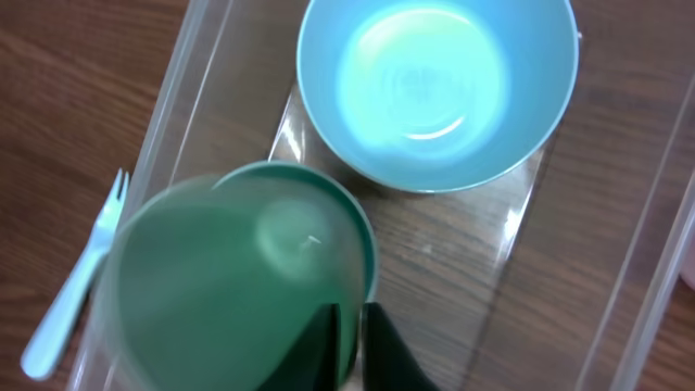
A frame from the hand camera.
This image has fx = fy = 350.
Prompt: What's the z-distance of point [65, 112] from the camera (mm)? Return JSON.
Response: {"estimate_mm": 244}

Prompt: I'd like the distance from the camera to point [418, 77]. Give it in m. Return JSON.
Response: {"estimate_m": 0.195}

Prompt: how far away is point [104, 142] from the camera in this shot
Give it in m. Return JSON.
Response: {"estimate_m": 0.241}

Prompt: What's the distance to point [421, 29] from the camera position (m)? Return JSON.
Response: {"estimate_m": 0.192}

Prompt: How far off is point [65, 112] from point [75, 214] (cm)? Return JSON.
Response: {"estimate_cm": 7.2}

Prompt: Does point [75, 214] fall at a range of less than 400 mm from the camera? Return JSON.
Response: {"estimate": true}

